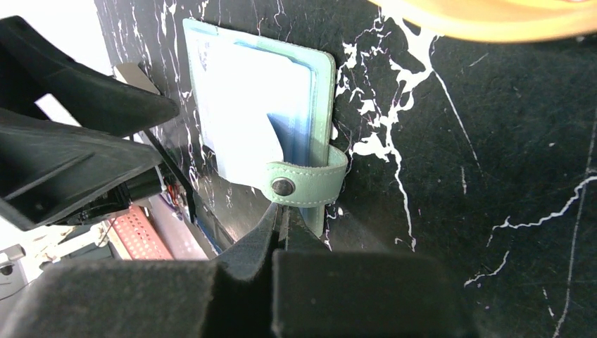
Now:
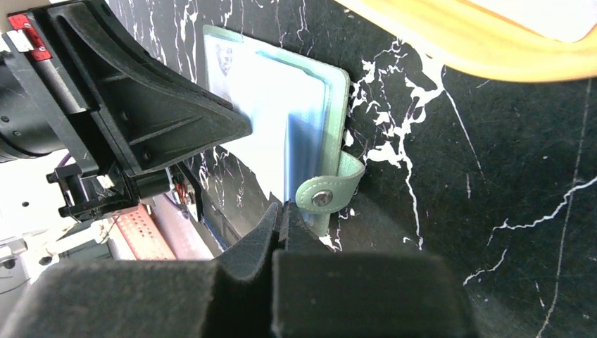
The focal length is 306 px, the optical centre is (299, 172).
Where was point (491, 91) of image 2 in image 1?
[487, 69]
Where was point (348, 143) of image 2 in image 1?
[332, 136]
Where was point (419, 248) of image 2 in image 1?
[412, 250]
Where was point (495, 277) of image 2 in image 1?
[497, 282]
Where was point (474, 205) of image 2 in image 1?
[470, 201]
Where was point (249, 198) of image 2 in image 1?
[238, 198]
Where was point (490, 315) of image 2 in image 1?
[492, 324]
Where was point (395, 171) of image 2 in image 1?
[383, 165]
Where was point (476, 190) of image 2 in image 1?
[472, 184]
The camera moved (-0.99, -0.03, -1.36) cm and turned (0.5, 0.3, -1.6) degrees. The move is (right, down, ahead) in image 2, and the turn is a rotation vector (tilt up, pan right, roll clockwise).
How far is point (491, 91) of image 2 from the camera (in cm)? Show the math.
Same point in image 1: (487, 69)
Lens distortion: small
With the camera's turn undone = (487, 69) rotated by (-0.5, -0.3, 1.6) degrees = (487, 78)
Disparity in y = 78 - 91 = -13 px
Pixels from centre = 78 - 172 = -94 px
Depth = (focal length * move down - pixels from centre * move ahead) / disparity = (306 * (-0.03) - (-94) * (-1.36)) / (-13) = (-9.18 - 127.84) / (-13) = -137.02 / (-13) = 10.5 cm
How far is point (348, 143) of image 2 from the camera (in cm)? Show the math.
Same point in image 1: (332, 136)
Lens distortion: small
With the camera's turn undone = (332, 136) rotated by (-0.5, -0.3, 1.6) degrees = (331, 140)
Disparity in x = 331 - 348 = -17 px
Pixels from centre = 331 - 299 = 32 px
Depth = (focal length * move right - pixels from centre * move ahead) / disparity = (306 * (-0.99) - 32 * (-1.36)) / (-17) = (-302.94 - (-43.52)) / (-17) = -259.42 / (-17) = 15.3 cm
